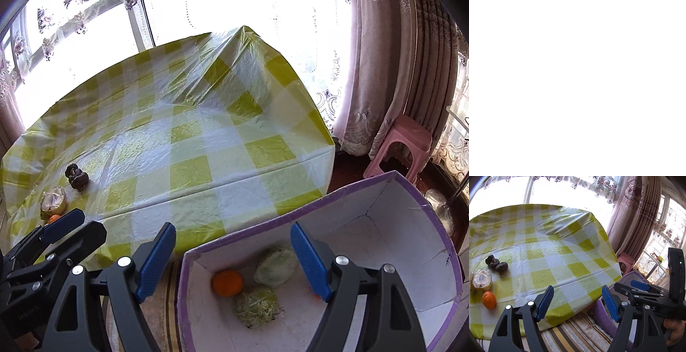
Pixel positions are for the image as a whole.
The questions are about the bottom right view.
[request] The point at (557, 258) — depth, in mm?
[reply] 275 mm
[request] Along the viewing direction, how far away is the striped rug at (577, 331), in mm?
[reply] 131 mm
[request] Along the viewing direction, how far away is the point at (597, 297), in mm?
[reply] 201 mm
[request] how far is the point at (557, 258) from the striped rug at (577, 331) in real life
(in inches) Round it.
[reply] 9 in
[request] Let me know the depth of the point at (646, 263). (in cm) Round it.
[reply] 135 cm
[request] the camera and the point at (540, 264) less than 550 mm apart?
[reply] yes
